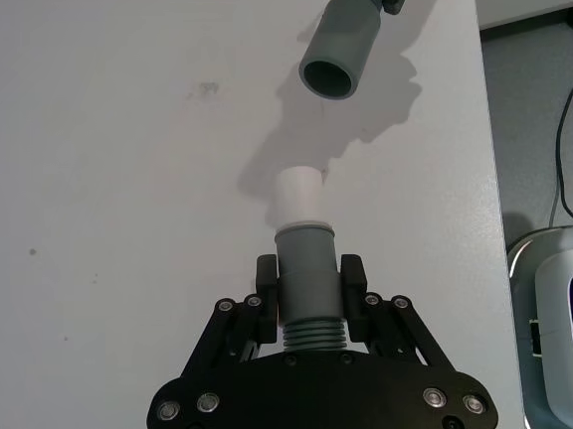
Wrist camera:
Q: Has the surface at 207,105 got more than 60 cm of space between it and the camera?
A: No.
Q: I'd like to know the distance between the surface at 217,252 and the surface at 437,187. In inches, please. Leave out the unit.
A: 5.5
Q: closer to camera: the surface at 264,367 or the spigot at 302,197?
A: surface at 264,367
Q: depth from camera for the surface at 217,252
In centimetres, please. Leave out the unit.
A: 25.0
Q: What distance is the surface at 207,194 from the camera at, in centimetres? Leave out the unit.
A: 26.4
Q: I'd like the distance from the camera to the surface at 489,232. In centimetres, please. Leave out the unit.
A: 21.2
